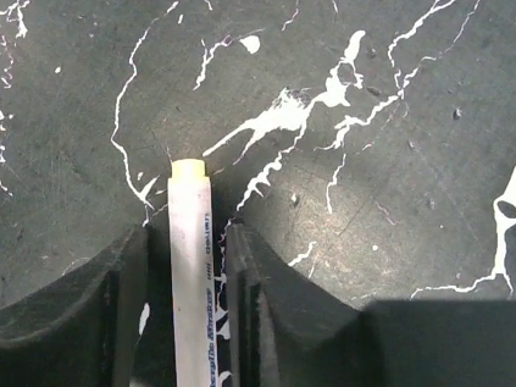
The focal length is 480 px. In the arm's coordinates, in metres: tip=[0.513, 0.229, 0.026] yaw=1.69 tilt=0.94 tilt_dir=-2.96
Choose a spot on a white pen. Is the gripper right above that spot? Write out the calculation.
White pen: at (193, 296)
Where the gripper would land: (185, 233)
Error right in the image ≈ 0.003 m
Error up in the image ≈ -0.018 m
Image right, in the arm's axes = (cos(yaw), sin(yaw)) = (cos(1.69), sin(1.69)) = (-0.119, 0.993)
Image up, in the arm's axes = (-sin(yaw), cos(yaw)) = (-0.993, -0.119)
Move = error right × image right + error up × image up = 0.003 × (-0.119, 0.993) + (-0.018) × (-0.993, -0.119) = (0.018, 0.005) m
New position = tip + move = (0.513, 0.229) + (0.018, 0.005) = (0.531, 0.234) m
Length of the move = √(0.018² + 0.005²) = 0.019 m
Lined up (within 0.02 m)? 0.019 < 0.02, so yes
